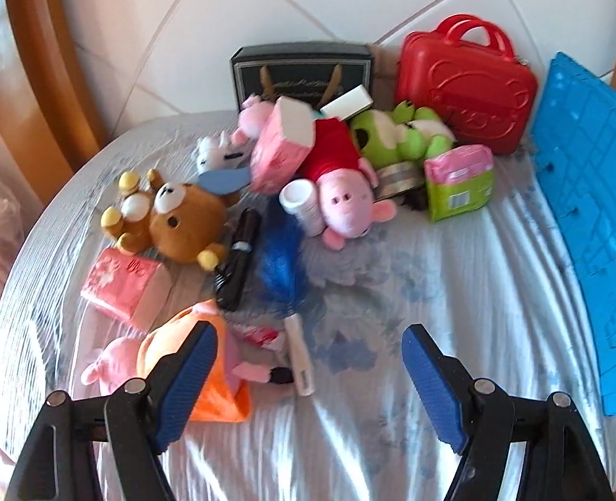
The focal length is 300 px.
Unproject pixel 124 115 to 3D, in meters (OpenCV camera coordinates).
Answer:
(-0.549, -0.401, 0.696)

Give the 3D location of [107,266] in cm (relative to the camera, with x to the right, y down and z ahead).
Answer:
(-27.2, 2.3, 33.7)

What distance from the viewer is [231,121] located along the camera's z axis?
2.113 ft

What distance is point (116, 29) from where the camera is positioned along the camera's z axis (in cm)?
47.8

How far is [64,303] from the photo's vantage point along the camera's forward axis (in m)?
0.357

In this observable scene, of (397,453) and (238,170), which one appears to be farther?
(238,170)

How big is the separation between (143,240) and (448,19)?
26.49 inches

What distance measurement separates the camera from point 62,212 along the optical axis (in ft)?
1.608

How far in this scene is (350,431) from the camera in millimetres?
266

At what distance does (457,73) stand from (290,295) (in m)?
0.481

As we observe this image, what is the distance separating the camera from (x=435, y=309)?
349 mm

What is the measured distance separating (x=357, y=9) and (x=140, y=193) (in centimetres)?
56.6

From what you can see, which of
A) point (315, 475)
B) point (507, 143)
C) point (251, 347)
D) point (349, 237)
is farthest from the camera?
point (507, 143)

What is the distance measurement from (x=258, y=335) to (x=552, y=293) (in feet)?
1.433

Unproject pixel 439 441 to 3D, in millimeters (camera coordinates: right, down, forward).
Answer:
(142, 207, 248)

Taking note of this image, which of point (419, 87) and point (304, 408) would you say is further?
point (419, 87)

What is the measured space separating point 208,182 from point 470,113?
49.7 centimetres

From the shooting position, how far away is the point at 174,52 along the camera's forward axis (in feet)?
1.834

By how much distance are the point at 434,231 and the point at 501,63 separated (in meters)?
0.367

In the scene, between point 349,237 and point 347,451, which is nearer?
point 347,451

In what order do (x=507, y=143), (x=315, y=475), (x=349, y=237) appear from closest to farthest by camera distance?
(x=315, y=475) → (x=349, y=237) → (x=507, y=143)

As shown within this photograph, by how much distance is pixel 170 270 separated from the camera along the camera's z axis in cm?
39.0

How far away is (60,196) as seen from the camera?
52.7cm
